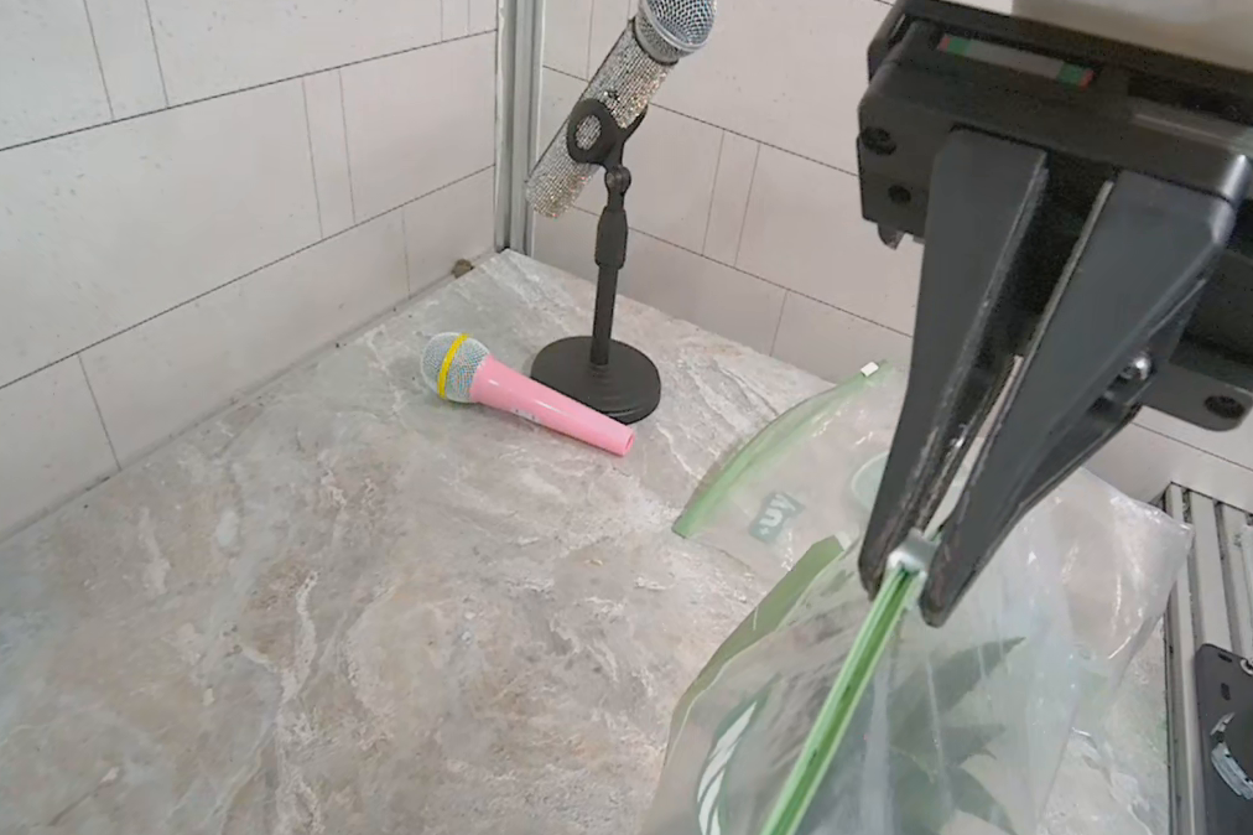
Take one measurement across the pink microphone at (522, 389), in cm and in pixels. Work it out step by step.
Real span ≈ 16.5 cm
Opposite edges: (421, 356), (618, 421)
Apparent span = √((618 - 421)² + (421 - 356)²) = 207 px
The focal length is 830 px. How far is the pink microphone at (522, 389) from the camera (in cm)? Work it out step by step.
Distance = focal length · real span / apparent span = 830 · 16.5 / 207 = 66.2 cm
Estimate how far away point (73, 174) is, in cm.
47.8
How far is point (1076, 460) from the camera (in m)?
0.157
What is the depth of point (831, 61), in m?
0.735
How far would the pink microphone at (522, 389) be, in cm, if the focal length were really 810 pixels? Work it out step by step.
Distance = focal length · real span / apparent span = 810 · 16.5 / 207 = 64.6 cm
